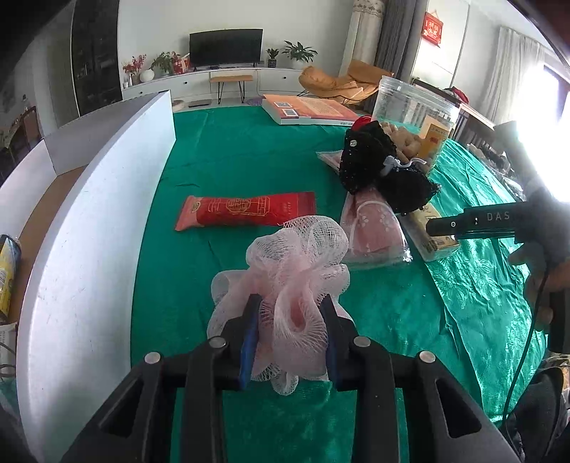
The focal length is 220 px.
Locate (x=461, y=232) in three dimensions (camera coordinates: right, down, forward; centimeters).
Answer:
(15.8, -1.1, 15.4)

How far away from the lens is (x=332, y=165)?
273 millimetres

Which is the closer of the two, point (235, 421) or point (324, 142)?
point (235, 421)

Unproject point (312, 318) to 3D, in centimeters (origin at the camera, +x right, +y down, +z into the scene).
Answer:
(1.2, 3.5, 10.1)

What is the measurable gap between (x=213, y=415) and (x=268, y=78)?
280.7 centimetres

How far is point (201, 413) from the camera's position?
0.042 meters

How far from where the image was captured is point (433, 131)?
0.183 m

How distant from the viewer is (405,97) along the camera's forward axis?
0.581 feet

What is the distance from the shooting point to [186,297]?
15.4cm

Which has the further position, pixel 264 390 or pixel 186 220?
pixel 186 220

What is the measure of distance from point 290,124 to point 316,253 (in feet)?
1.155

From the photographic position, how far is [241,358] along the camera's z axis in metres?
0.070

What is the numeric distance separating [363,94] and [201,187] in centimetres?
193.9

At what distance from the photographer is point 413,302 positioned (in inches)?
6.81

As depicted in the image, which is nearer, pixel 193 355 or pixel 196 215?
pixel 193 355

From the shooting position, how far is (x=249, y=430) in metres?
0.100

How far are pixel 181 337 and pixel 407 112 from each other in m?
0.305
